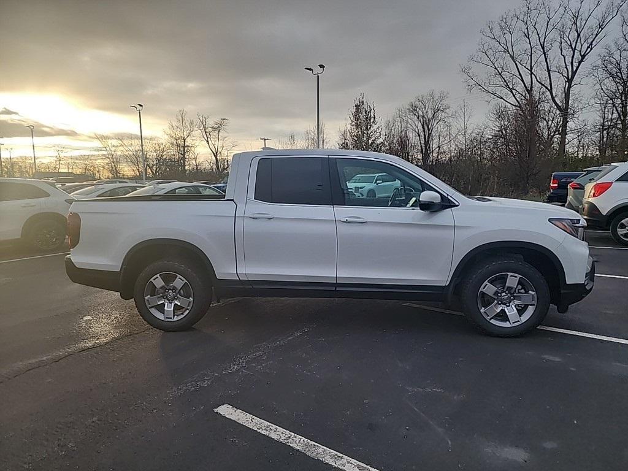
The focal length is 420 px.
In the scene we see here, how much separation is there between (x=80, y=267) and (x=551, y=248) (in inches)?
196

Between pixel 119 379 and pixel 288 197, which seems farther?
pixel 288 197

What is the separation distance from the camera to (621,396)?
10.5ft

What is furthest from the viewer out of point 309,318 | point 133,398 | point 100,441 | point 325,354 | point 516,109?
point 516,109

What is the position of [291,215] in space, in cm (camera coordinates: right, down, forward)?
(-23, -21, 432)

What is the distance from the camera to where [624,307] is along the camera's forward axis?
5.26m

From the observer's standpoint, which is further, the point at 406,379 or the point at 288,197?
the point at 288,197

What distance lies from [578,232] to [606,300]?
1915 millimetres

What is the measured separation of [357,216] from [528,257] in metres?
1.87

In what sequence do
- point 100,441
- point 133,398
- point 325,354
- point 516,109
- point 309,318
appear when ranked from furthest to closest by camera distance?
point 516,109 > point 309,318 > point 325,354 > point 133,398 > point 100,441

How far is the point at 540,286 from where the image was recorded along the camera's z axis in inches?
165

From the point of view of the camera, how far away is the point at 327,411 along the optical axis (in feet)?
10.1

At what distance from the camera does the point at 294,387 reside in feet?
11.2

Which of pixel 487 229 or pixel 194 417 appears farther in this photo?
pixel 487 229

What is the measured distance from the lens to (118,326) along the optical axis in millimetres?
4863

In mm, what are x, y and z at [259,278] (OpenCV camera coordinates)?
(-582, 452, 4453)

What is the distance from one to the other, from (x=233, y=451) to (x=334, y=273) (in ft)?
6.88

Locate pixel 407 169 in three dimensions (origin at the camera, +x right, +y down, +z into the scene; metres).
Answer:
(0.98, -0.69, 4.39)

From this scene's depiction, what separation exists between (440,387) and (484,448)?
0.74 meters

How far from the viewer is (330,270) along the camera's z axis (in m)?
4.37

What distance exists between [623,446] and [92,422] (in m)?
3.52

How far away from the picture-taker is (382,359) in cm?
391

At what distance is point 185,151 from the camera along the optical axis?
166 feet
